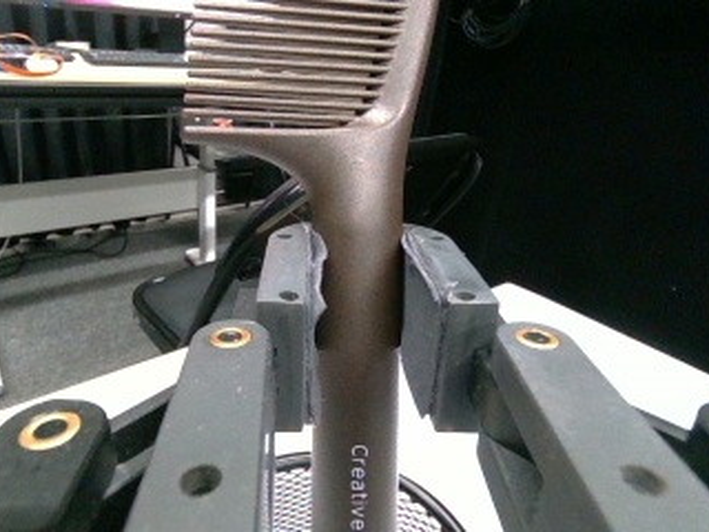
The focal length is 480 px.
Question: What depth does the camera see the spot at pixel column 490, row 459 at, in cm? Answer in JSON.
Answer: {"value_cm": 7.8}

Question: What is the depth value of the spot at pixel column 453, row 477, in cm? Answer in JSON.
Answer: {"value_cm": 28.7}

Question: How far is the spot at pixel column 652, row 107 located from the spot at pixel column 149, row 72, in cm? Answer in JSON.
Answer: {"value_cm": 108.0}

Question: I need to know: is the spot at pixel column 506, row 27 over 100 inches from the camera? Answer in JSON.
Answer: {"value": false}

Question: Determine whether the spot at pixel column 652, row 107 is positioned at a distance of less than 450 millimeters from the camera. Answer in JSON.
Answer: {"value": false}

